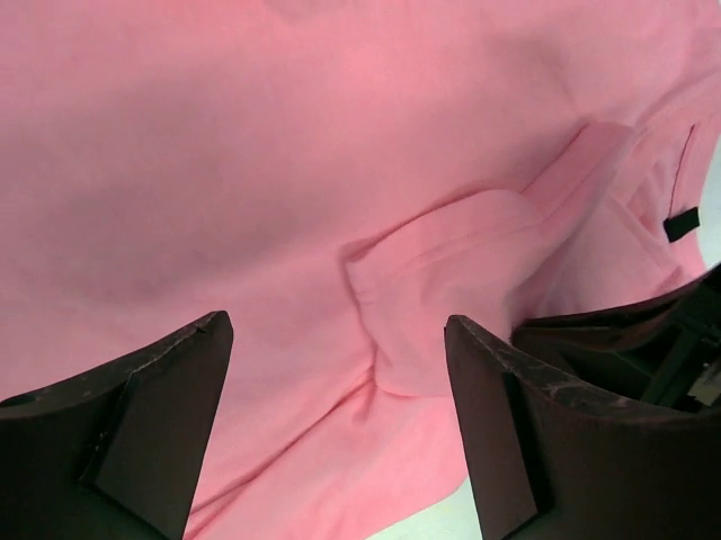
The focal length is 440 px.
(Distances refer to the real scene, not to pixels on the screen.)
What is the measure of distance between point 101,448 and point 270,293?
0.471 feet

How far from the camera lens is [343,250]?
221 mm

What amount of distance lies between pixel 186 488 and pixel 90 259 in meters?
0.122

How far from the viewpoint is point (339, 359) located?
0.242 metres

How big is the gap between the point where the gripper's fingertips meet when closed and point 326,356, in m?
0.094

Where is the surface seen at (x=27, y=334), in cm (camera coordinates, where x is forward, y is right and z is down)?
(19.5, -14.5, 2.7)

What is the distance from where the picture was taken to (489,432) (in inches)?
4.05

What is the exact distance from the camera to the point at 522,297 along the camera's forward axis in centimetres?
25.5

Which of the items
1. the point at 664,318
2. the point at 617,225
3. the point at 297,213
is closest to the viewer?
the point at 664,318

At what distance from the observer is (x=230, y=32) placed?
0.176m

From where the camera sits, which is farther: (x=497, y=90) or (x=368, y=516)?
(x=368, y=516)

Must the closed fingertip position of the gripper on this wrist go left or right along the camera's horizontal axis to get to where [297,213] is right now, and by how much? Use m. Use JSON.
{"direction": "left", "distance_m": 0.020}

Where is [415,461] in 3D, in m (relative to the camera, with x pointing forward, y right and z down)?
(0.278, 0.040, 0.119)

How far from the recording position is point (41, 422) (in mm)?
62

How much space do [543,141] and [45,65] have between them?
0.224 m

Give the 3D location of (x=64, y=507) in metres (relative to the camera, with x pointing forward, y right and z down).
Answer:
(0.069, -0.046, 0.037)

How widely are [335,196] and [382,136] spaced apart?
0.035m

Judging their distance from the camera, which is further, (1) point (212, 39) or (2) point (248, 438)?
(2) point (248, 438)

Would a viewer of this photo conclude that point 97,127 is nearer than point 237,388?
Yes

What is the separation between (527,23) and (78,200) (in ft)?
0.709

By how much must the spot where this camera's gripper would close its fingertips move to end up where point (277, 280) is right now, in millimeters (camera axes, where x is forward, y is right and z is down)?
(68, -31, -14)

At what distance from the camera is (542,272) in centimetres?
25.8

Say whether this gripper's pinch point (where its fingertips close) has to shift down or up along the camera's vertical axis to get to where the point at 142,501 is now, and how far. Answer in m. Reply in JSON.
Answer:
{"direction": "down", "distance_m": 0.030}

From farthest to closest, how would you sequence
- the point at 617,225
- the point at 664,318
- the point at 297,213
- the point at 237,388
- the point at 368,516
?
the point at 368,516 > the point at 617,225 > the point at 237,388 > the point at 297,213 > the point at 664,318

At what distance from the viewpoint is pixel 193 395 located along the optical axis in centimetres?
11.8

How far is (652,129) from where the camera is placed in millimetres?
243

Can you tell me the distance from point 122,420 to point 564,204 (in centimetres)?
22.0
